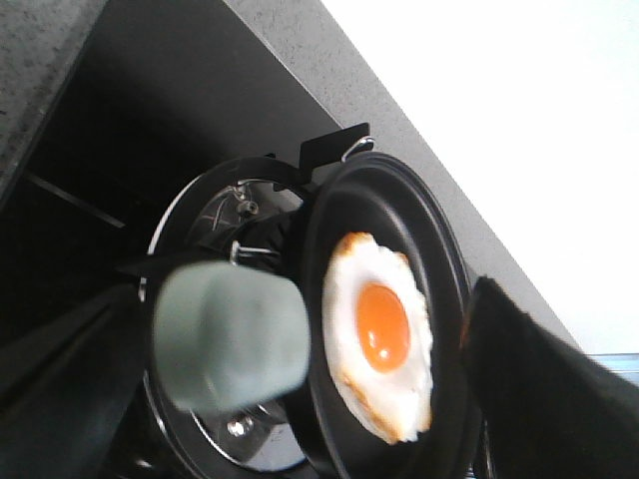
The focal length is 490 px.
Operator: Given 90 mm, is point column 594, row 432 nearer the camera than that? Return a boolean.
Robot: True
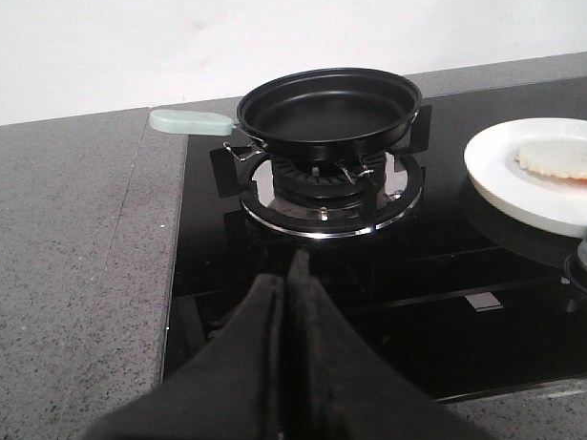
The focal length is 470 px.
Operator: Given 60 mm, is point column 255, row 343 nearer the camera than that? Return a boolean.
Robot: False
